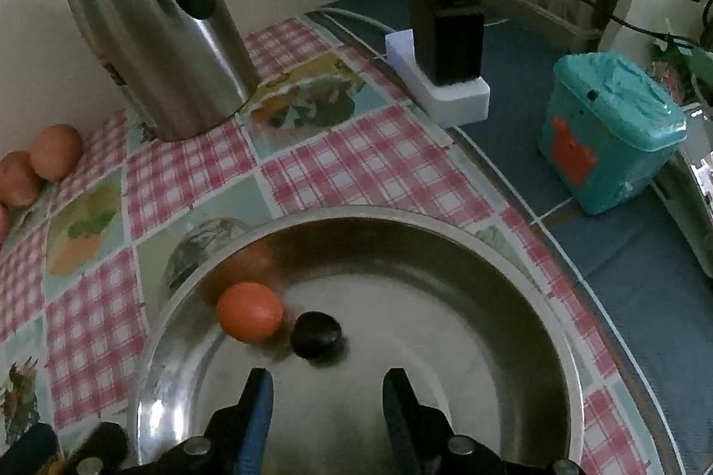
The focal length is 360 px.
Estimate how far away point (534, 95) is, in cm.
23.8
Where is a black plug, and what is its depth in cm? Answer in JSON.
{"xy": [444, 60], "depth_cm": 19.8}
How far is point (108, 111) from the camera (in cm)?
36.6
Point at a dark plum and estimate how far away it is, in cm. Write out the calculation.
Pixel: (318, 336)
Opposite edges: (290, 337), (344, 337)
Size in the image = 344 - 290 = 54 px
Real size ~ 2.7 cm
Depth = focal length * real size / size in the image = 360 * 2.7 / 54 = 18.0 cm
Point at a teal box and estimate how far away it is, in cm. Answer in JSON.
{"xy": [614, 130], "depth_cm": 12.7}
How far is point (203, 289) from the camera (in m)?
0.197
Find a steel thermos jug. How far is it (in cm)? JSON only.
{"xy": [151, 13], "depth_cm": 18.9}
